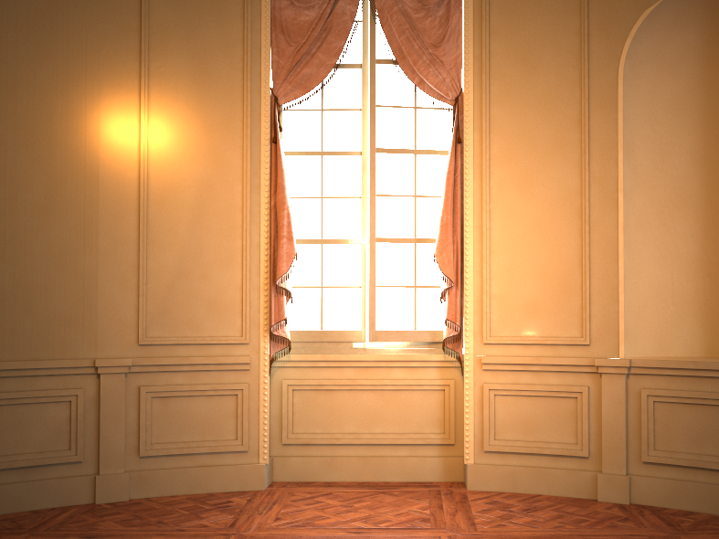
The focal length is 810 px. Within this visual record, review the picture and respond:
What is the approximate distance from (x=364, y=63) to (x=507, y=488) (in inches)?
121

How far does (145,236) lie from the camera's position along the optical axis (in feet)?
17.4

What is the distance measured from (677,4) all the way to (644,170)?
1.03 metres

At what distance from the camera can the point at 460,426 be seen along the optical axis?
5.60m

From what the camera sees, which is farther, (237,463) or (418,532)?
(237,463)

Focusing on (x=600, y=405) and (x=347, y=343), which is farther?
(x=347, y=343)

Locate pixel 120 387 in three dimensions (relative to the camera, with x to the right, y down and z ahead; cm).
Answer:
(-149, 74, 515)

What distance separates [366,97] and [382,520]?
9.51ft

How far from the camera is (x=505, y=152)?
5.35m

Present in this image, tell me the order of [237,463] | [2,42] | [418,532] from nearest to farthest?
[418,532] < [2,42] < [237,463]

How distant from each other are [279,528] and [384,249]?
2055 millimetres

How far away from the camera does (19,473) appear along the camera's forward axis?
4.90 m

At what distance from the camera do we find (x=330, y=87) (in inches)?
228

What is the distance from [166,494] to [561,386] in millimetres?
2617

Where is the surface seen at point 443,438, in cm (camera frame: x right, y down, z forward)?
(58, 118, 558)

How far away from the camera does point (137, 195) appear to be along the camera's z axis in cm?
530

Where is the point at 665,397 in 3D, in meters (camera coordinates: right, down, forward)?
(1.85, 0.77, 4.76)

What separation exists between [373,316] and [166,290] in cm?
137

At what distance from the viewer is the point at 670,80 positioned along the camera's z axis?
5212 millimetres

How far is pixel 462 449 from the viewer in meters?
5.59

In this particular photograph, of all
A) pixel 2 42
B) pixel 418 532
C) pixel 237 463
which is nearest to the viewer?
pixel 418 532

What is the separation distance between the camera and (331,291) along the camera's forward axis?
18.7 ft
